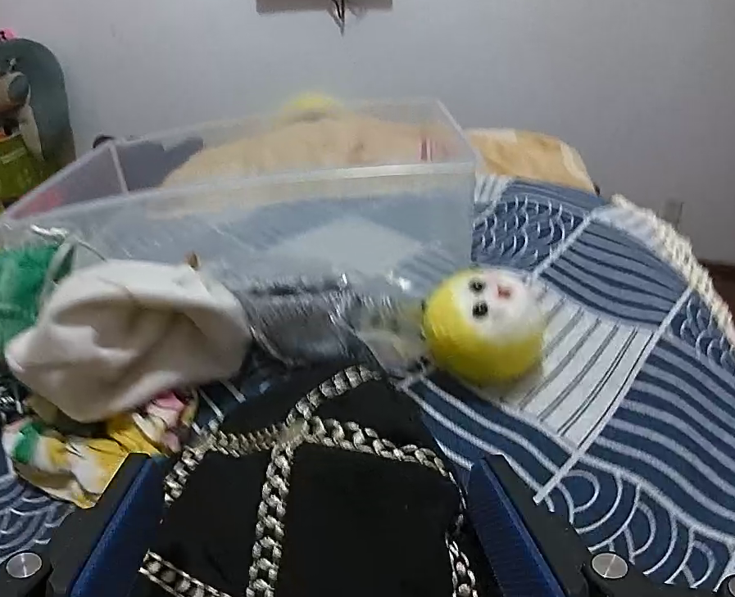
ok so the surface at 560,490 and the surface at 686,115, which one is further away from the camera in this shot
surface at 686,115
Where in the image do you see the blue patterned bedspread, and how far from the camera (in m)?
655,368, 0.188 m
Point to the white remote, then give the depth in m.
Can't see any white remote
